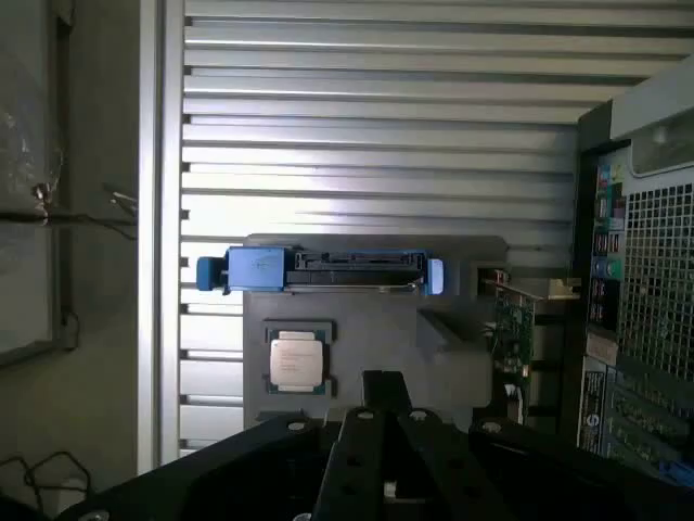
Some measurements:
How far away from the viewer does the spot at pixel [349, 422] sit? 0.105 metres from the camera.
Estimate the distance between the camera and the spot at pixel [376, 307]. Roughly 0.354 metres from the viewpoint.
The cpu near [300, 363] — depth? The camera is 0.343 metres from the cpu near [300, 363].
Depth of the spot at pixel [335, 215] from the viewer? It's roughly 0.360 metres from the lens.
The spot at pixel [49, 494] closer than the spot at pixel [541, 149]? No
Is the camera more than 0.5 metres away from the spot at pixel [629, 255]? No
